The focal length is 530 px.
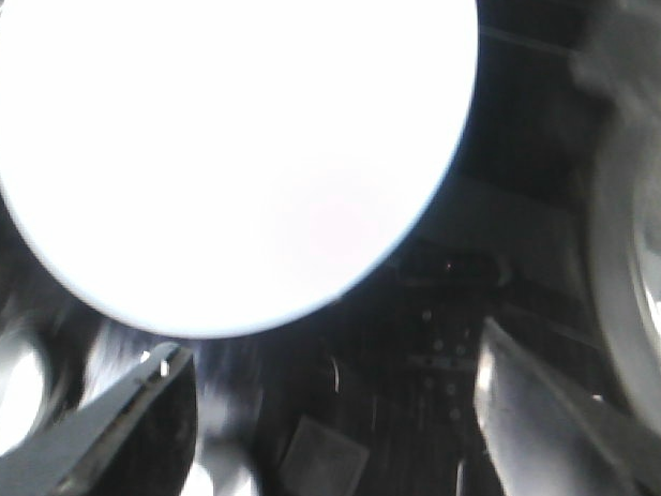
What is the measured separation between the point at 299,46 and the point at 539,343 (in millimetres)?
133

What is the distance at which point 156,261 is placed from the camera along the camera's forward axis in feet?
0.653

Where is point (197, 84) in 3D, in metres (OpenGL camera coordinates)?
(-0.051, 0.063, -0.200)

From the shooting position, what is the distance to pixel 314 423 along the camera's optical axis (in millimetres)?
194

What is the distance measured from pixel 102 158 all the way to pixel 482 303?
0.508 ft

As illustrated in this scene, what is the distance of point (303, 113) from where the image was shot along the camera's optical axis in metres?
0.190

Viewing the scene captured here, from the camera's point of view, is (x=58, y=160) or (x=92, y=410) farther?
(x=58, y=160)

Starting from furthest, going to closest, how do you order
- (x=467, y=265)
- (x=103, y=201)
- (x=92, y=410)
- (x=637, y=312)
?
(x=103, y=201) → (x=467, y=265) → (x=637, y=312) → (x=92, y=410)

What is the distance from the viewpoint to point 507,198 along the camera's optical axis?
0.596ft

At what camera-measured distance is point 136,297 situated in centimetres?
19.4

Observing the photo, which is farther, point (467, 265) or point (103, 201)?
point (103, 201)

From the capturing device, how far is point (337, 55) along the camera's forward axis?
187 millimetres

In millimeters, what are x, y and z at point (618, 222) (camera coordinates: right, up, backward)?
(89, 8, -165)

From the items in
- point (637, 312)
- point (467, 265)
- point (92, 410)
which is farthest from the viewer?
point (467, 265)

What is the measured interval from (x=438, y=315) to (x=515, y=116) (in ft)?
0.241

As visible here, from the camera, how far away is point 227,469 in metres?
0.186

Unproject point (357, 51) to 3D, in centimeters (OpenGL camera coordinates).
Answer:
(0.9, 6.9, -18.5)

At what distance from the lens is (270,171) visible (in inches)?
7.51

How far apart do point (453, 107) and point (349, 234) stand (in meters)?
0.053

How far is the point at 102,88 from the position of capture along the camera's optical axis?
20.9 centimetres

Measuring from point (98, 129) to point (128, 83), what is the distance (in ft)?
0.072

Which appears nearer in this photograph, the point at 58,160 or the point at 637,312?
the point at 637,312

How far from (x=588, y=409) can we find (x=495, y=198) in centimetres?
11.0
